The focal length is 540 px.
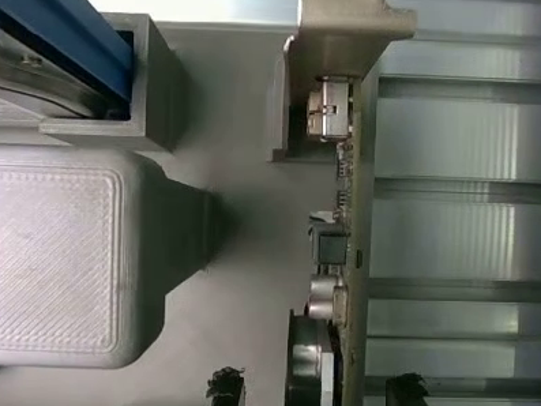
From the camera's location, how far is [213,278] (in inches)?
8.12

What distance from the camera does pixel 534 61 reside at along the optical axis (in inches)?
8.29

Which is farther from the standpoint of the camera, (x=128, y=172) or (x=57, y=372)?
(x=57, y=372)

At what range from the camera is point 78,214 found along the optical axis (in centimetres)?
6.6

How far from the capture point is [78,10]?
0.416ft

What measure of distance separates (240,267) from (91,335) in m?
0.141

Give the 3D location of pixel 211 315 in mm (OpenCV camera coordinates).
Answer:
(-23, 44, 206)

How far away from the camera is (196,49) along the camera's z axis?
0.210 meters

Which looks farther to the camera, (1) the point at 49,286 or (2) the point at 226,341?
(2) the point at 226,341

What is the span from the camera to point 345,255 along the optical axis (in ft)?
0.431

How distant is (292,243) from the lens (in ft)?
0.676

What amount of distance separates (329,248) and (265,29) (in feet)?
0.367

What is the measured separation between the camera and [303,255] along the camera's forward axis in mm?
206

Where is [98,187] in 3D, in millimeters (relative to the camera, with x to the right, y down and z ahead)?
(-21, -2, 67)

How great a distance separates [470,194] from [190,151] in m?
0.111

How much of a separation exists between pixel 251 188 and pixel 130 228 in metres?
0.140

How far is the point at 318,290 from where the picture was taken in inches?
5.49

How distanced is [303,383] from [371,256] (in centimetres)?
8.8

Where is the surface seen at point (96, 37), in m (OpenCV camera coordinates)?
(-0.044, -0.042, 0.139)

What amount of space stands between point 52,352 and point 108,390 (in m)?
0.155

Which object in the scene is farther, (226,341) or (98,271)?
(226,341)
